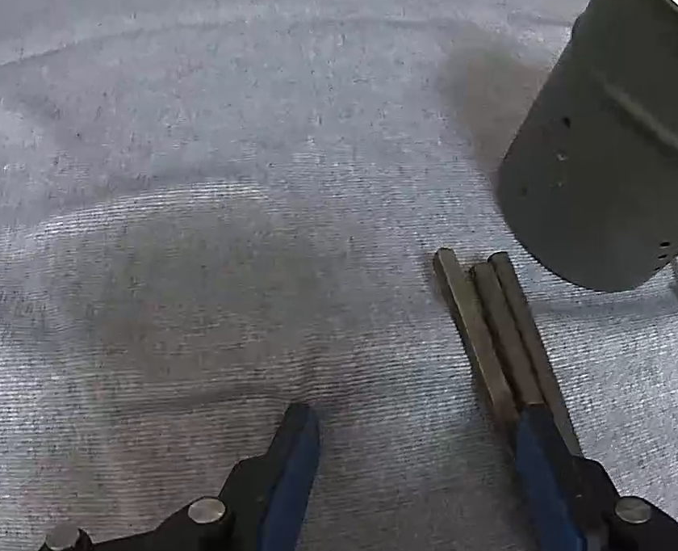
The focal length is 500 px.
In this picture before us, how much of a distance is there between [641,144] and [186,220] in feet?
0.446

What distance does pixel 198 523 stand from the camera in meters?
0.078

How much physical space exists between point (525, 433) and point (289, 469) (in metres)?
0.055

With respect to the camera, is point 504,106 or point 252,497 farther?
point 504,106

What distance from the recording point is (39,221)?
0.488 ft

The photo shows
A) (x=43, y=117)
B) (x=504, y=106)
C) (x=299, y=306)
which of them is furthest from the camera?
(x=504, y=106)

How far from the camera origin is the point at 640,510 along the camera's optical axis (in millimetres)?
67

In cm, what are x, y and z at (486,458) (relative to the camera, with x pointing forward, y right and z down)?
(12.7, 4.0, 5.1)

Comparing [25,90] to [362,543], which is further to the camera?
[25,90]

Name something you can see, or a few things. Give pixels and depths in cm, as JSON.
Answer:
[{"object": "grey cloth", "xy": [130, 140], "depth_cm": 16.9}, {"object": "dark grey utensil holder", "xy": [646, 157], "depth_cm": 10.8}]

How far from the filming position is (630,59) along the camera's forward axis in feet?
0.318

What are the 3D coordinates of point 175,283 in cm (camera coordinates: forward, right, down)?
(14.4, -4.9, 0.2)

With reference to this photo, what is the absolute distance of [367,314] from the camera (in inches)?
5.71

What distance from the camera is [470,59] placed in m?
0.213

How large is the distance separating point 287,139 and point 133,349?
9.1 cm

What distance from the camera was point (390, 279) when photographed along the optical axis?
15.1 cm

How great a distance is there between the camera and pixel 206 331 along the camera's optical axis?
5.41 inches

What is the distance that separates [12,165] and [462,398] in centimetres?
18.2
